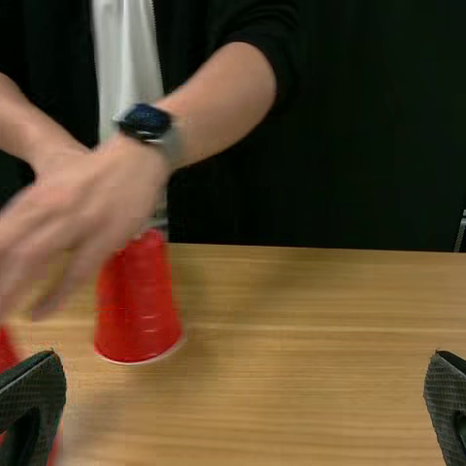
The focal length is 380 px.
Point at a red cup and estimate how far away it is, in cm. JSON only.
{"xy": [140, 330], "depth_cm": 36.8}
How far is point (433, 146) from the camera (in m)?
0.91
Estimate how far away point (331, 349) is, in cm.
39.9
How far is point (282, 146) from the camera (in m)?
0.84
